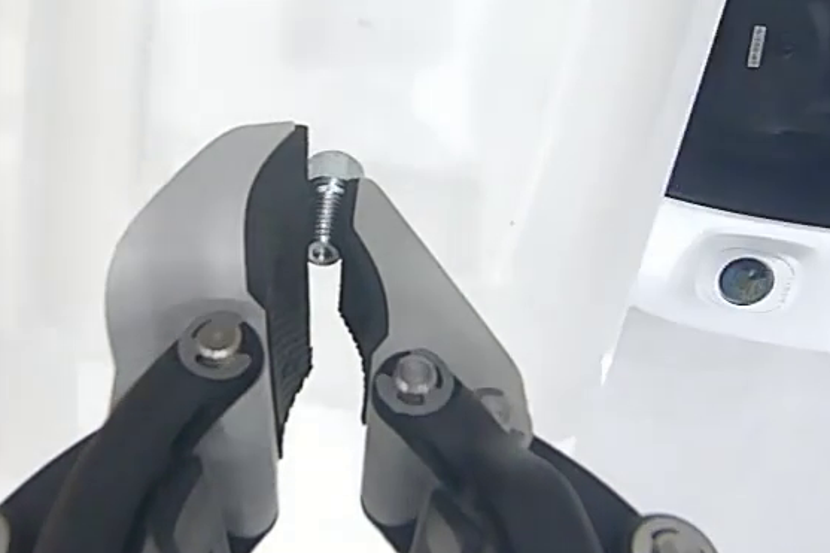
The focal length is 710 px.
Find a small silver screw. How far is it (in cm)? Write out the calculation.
Location: (333, 170)
Opposite edges: (333, 264), (335, 151)
Size in the image = sqrt((335 - 333)**2 + (264 - 151)**2) = 113 px
Actual size ~ 2.1 cm
Distance = focal length * actual size / size in the image = 710 * 2.1 / 113 = 13.2 cm
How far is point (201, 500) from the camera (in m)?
0.088
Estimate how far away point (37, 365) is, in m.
0.356
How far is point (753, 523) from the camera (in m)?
1.124
